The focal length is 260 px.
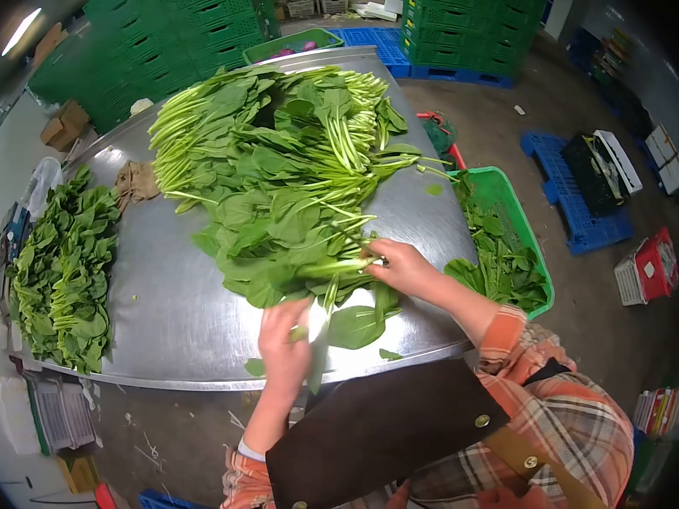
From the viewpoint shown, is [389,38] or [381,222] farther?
[389,38]

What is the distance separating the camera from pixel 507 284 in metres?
0.931

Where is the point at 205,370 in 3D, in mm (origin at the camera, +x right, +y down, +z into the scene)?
(-300, 262, 489)

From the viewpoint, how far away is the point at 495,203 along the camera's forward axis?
970 mm

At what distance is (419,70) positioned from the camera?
1762 mm

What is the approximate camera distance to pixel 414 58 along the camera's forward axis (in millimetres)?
1674

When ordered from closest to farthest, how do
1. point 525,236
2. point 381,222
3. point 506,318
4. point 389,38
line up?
point 506,318 → point 381,222 → point 525,236 → point 389,38

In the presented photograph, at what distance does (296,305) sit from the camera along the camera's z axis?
0.323 metres

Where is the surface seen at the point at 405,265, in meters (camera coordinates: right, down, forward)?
(0.093, 0.015, 0.361)

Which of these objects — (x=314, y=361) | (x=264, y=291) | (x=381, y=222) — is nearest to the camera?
(x=314, y=361)

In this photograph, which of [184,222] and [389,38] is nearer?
[184,222]

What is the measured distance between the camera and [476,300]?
327 millimetres

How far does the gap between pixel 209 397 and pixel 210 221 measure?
99.8cm

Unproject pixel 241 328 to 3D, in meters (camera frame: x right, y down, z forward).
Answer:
(-0.212, 0.161, 0.523)

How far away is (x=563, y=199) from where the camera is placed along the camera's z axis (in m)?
1.323

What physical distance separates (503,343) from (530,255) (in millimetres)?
741

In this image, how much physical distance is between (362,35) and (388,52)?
17.82 inches

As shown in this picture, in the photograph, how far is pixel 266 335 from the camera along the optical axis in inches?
12.08

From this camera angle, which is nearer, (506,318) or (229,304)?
(506,318)

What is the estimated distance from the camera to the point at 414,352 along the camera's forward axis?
19.13 inches

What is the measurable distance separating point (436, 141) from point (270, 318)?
1.286 meters

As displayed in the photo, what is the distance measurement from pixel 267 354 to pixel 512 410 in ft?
0.924

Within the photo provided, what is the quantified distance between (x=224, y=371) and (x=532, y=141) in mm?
2365
